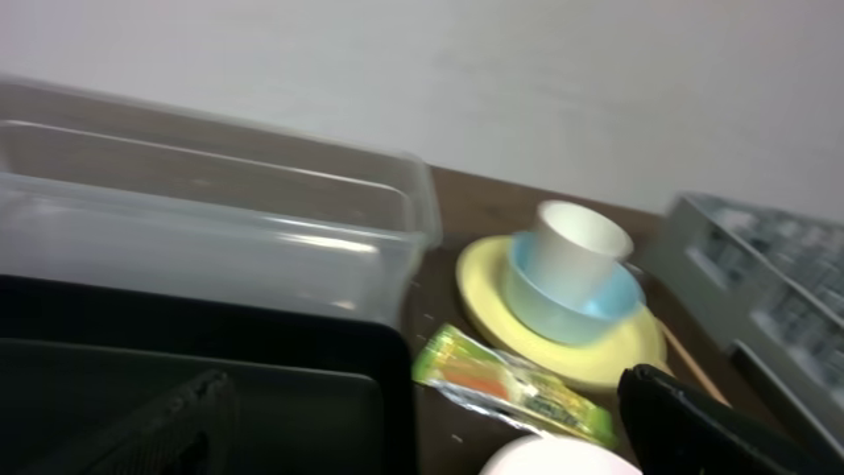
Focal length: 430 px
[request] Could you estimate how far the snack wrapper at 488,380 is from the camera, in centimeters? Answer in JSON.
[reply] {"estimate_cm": 30.3}
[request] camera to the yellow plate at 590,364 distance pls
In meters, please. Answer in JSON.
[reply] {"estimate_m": 0.343}
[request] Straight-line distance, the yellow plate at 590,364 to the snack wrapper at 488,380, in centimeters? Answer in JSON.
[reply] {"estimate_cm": 9.7}
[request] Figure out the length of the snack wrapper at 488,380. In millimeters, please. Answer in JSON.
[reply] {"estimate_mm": 144}
